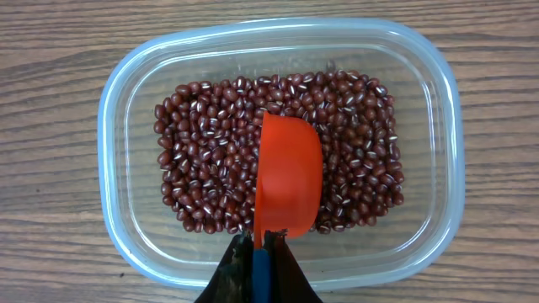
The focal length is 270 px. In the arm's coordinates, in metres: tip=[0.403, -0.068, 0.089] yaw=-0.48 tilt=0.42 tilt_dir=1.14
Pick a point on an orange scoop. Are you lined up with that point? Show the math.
Orange scoop: pixel (289, 183)
Going straight down, the gripper lands at: (268, 233)
Gap right in the image ≈ 0.008 m
Gap up in the image ≈ 0.021 m
Image right, in the arm's axes = (cos(yaw), sin(yaw)) = (cos(-0.48), sin(-0.48)) = (0.887, -0.462)
Image up, in the arm's axes = (-sin(yaw), cos(yaw)) = (0.462, 0.887)
Move = gap right × image right + gap up × image up = 0.008 × (0.887, -0.462) + 0.021 × (0.462, 0.887) = (0.017, 0.015) m
Target = tip + move = (0.403, -0.068) + (0.017, 0.015) = (0.420, -0.053) m
Distance to move = √(0.017² + 0.015²) = 0.023 m
Lined up (within 0.02 m)? 0.023 ≥ 0.02, so no
